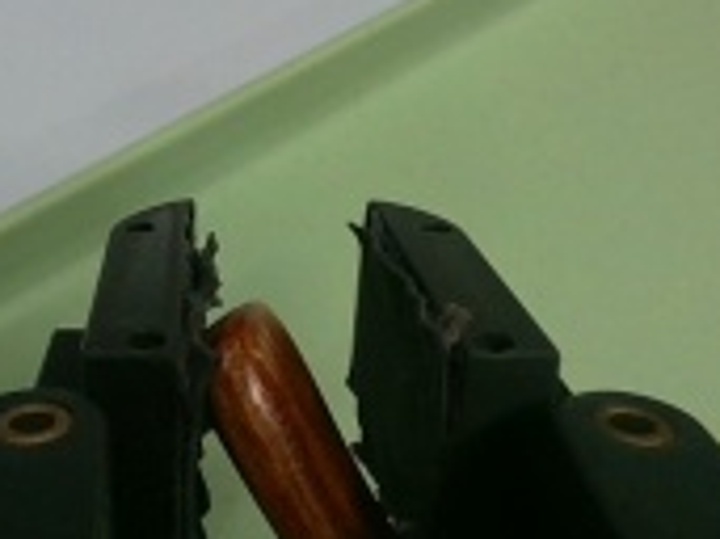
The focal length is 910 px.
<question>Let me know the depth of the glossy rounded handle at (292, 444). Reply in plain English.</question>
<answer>The glossy rounded handle at (292, 444) is at a depth of 0.087 metres.</answer>
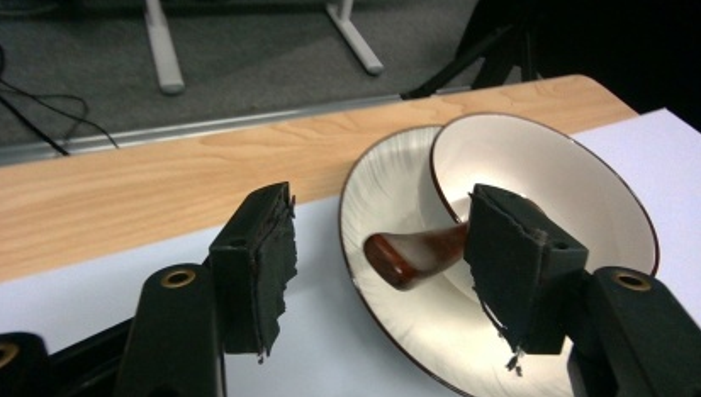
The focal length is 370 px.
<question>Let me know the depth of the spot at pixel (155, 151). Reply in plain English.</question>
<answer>The spot at pixel (155, 151) is at a depth of 0.260 metres.</answer>
